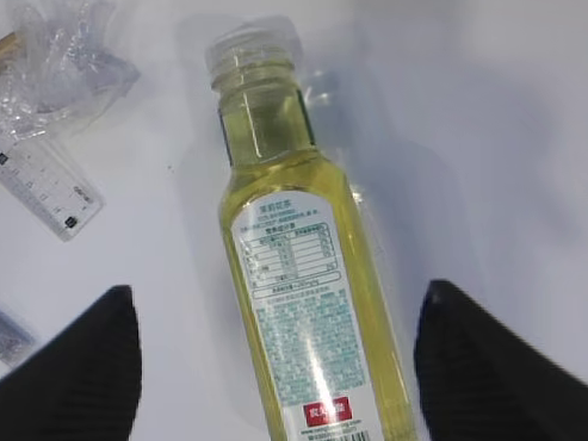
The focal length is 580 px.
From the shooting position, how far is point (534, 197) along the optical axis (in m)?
0.286

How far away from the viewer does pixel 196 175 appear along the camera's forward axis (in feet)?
0.996

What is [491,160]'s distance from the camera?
0.288 m

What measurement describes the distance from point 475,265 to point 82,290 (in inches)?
7.92

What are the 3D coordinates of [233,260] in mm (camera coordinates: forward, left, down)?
(246, 25, 17)

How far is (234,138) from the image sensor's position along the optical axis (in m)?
0.257

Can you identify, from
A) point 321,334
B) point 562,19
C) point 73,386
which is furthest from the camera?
point 562,19

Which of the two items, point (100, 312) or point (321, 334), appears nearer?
point (100, 312)

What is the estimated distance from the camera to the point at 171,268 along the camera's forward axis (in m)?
0.306

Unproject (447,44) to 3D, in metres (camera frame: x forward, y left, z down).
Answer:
(0.290, -0.077, -0.088)

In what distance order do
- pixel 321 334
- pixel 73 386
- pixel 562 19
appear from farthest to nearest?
pixel 562 19 → pixel 321 334 → pixel 73 386

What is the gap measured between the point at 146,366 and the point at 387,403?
5.24 inches

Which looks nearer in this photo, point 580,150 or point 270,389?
point 270,389

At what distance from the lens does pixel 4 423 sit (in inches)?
2.84

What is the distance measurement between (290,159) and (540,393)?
177 millimetres

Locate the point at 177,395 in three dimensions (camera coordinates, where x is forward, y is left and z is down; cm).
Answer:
(30.7, 6.0, 8.9)

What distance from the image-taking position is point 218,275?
30.3 cm

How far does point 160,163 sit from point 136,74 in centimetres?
5.0

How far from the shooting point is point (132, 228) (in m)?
0.308

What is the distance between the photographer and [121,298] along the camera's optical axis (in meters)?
0.107

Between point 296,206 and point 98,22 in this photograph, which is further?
point 98,22

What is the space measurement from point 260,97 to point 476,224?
0.406 feet

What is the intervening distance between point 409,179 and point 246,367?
126 mm
